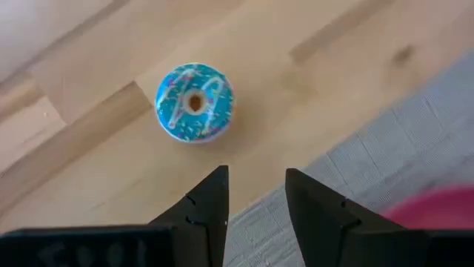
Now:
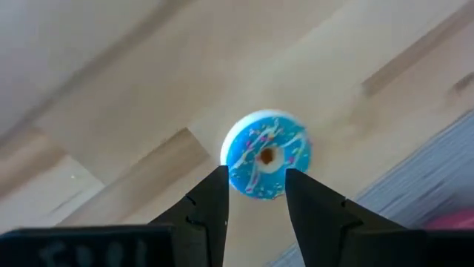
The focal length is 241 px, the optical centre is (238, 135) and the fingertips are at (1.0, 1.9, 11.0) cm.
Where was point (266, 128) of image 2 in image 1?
[185, 69]
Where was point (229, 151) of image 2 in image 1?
[160, 92]
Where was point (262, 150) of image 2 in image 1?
[189, 96]
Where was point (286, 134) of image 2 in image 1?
[203, 76]
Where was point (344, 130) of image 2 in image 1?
[281, 92]
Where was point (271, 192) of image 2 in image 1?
[192, 129]
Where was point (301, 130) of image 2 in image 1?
[221, 73]
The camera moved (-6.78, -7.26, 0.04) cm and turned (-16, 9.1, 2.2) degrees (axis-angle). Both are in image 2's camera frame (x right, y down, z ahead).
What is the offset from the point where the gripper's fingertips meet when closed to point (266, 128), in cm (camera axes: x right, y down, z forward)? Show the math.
Match in image 1: (185, 69)
Lens distortion: small
Without the rotation = (185, 69) rotated by (16, -9.1, -2.2) degrees = (128, -15)
Shift in y = -15 - 128 = -143 px
Pixels from centre = -15 - 135 = -150 px
Depth = (focal length · move down - pixels from centre · move ahead) / shift = (241 · (-7.26) - (-150) · 0.04) / (-143) = (-1749.66 - (-6)) / (-143) = -1743.66 / (-143) = 12.2 cm
Right of the camera = (x - centre x) · depth / focal length = (266 - 238) · 12.2 / 241 = 1.4 cm
Down from the camera = (y - centre y) · depth / focal length = (128 - 135) · 12.2 / 241 = -0.4 cm
From the fingertips = (right, down, depth) - fingertips = (1.4, -0.4, 12.2) - (1.0, 1.9, 11.0) = (0.4, -2.3, 1.2) cm
Between the fingers? no
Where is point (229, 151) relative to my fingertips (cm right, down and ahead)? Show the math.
Match in image 1: (160, 92)
Lens distortion: small
Without the rotation = (160, 92) rotated by (16, -9.1, -2.2) degrees = (101, 15)
Shift in y = 15 - 151 = -136 px
Pixels from centre = 15 - 135 = -120 px
Depth = (focal length · move down - pixels from centre · move ahead) / shift = (241 · (-7.26) - (-120) · 0.04) / (-136) = (-1749.66 - (-4.8)) / (-136) = -1744.86 / (-136) = 12.8 cm
Right of the camera = (x - centre x) · depth / focal length = (229 - 238) · 12.8 / 241 = -0.5 cm
Down from the camera = (y - centre y) · depth / focal length = (151 - 135) · 12.8 / 241 = 0.8 cm
From the fingertips = (right, down, depth) - fingertips = (-0.5, 0.8, 12.8) - (1.0, 1.9, 11.0) = (-1.5, -1.1, 1.8) cm
Between the fingers? no
